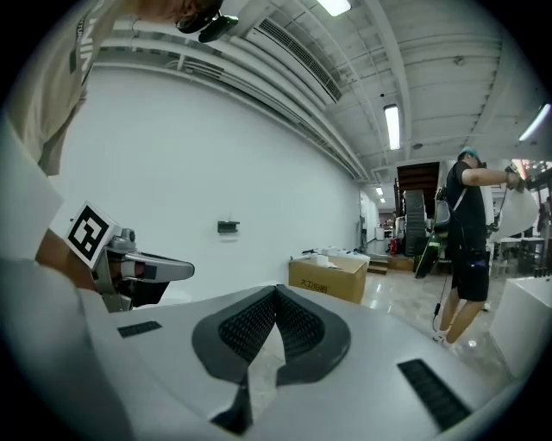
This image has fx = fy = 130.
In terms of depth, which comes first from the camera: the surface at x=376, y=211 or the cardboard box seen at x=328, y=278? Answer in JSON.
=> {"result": "cardboard box seen at x=328, y=278"}
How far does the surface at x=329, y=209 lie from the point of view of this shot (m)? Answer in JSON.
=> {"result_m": 2.385}
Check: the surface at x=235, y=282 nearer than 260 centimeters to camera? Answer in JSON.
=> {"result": true}
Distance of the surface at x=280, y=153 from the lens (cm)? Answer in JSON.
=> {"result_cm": 157.6}
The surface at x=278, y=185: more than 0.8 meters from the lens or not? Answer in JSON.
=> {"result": true}
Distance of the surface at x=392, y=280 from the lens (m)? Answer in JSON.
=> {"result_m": 1.930}
